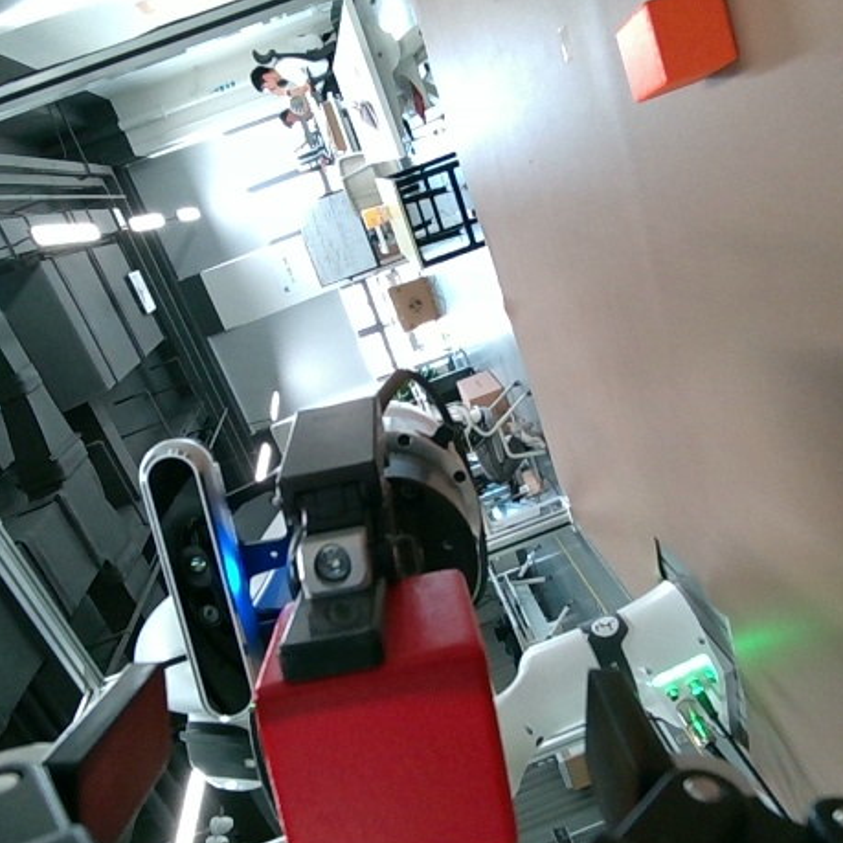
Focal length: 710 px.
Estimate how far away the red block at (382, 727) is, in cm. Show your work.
Physical size ≈ 5.4 cm
Edges: (265, 749), (493, 708)
Size in pixels = sqrt((493 - 265)^2 + (749 - 708)^2) = 232 px
Depth = focal length * physical size / size in pixels = 710 * 5.4 / 232 = 16.5 cm
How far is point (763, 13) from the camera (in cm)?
39.7
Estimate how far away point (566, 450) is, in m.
1.36
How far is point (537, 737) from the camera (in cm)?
87.5
